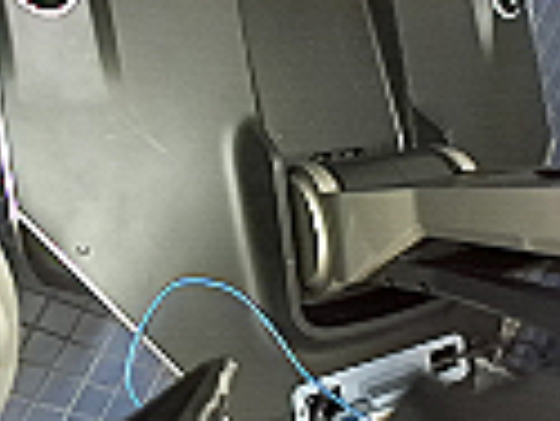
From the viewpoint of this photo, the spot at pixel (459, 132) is 53.1 centimeters away.
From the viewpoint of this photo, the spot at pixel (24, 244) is 33.9 centimeters away.
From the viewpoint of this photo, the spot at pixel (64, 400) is 62.7 centimeters away.
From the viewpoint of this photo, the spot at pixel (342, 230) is 32.7 centimeters away.
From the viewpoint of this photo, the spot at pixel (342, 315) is 40.3 centimeters away.
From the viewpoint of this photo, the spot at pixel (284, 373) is 40.3 centimeters away.
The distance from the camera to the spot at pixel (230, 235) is 40.5 centimeters.
